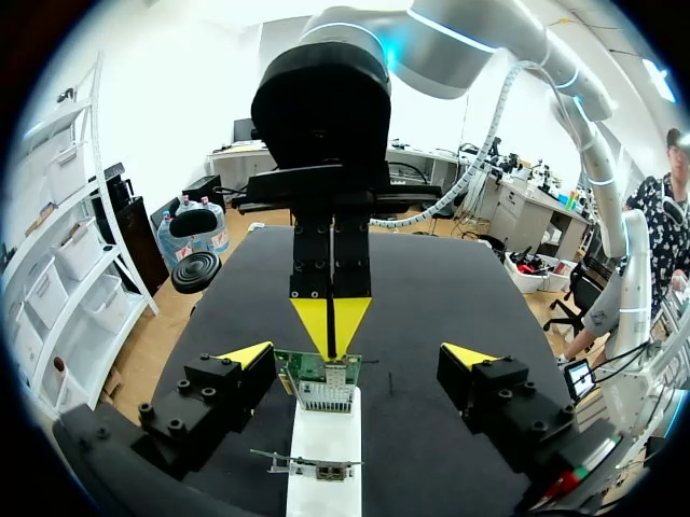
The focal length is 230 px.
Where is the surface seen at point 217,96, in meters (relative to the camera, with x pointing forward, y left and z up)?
(1.800, 1.679, 2.032)

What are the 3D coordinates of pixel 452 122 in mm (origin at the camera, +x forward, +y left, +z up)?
(2237, -1204, 1758)

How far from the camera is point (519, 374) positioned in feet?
0.204

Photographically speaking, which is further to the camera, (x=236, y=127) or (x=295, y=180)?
(x=236, y=127)

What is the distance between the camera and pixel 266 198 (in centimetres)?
13.0

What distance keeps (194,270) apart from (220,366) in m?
1.217

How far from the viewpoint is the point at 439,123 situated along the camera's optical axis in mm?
2273

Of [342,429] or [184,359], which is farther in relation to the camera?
[184,359]

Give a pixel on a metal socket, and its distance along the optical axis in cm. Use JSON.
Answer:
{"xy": [323, 395], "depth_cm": 18.9}

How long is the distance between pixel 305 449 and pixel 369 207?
26.0 centimetres

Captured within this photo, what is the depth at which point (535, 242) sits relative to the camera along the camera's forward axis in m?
1.550

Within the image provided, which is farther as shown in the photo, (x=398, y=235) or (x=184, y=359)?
(x=398, y=235)

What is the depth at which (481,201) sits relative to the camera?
2.379m

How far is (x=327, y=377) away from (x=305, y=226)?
0.116 m

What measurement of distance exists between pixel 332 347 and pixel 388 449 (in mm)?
191

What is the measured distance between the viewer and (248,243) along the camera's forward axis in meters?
0.516

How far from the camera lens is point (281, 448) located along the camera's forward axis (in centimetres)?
18.9

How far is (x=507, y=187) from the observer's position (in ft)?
5.107
